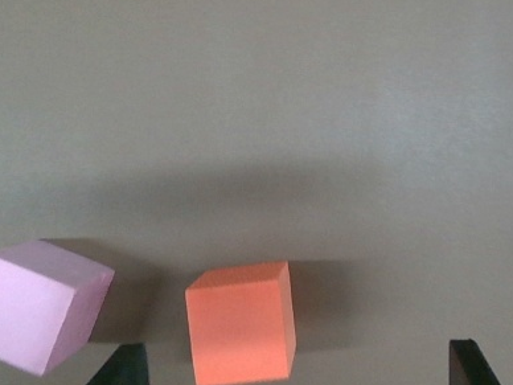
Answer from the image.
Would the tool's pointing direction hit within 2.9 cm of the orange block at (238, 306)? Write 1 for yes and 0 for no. 0
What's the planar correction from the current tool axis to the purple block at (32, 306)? Left 17.7 cm; down 4.8 cm.
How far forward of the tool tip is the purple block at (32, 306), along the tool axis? 15.2 cm.
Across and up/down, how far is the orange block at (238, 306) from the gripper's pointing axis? Left 4.7 cm; down 4.8 cm.
